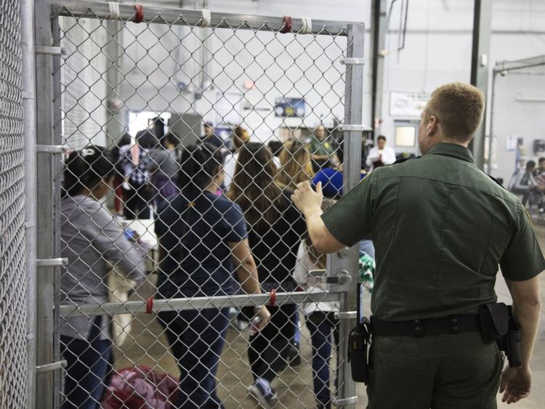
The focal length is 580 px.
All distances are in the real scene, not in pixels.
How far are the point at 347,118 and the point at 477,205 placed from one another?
2.06 feet

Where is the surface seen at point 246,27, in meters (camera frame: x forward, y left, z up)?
(2.19, 0.10, 0.67)

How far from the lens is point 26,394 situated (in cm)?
192

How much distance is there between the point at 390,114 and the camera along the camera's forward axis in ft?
46.8

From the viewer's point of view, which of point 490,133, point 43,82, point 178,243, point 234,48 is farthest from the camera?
point 234,48

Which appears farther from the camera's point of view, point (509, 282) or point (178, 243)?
point (178, 243)

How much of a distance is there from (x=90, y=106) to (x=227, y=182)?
10.7 ft

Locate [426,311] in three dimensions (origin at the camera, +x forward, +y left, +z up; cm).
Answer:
(196, -52, -36)

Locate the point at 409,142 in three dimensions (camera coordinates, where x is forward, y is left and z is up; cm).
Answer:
(1429, -337, 154)

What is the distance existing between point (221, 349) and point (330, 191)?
1.75 m

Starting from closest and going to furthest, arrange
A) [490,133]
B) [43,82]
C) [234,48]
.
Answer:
1. [43,82]
2. [490,133]
3. [234,48]

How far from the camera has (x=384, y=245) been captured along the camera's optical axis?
6.63 ft

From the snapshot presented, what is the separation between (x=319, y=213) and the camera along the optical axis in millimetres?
2133

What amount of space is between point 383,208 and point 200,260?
1.08 meters

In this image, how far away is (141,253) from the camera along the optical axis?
2.58 metres

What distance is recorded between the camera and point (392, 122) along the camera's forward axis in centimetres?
1423

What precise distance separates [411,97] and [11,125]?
1349 centimetres

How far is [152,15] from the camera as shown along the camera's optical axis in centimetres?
205

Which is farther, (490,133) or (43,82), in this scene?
(490,133)

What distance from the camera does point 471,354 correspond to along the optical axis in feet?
6.44

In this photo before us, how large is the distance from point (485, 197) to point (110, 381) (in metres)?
2.02

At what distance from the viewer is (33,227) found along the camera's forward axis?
1.91m

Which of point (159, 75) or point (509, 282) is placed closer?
point (509, 282)
